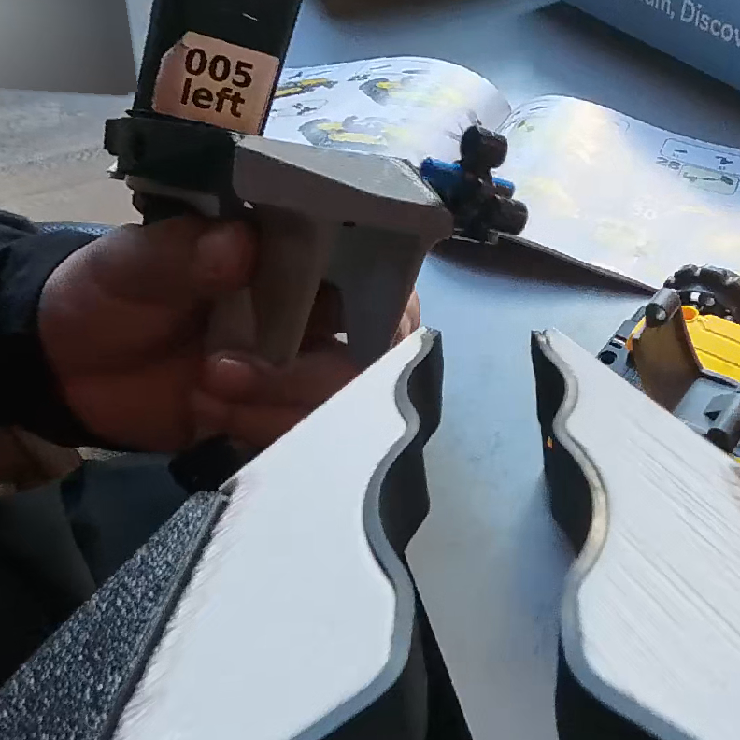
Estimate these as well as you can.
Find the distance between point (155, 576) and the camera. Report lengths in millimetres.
86 mm.

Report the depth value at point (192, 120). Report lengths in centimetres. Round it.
30 cm.

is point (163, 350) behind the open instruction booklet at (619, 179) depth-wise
Nope.

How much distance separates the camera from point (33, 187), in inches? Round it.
75 in.

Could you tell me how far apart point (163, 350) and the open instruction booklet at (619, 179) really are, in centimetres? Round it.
23 cm.

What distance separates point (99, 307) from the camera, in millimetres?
263 mm.

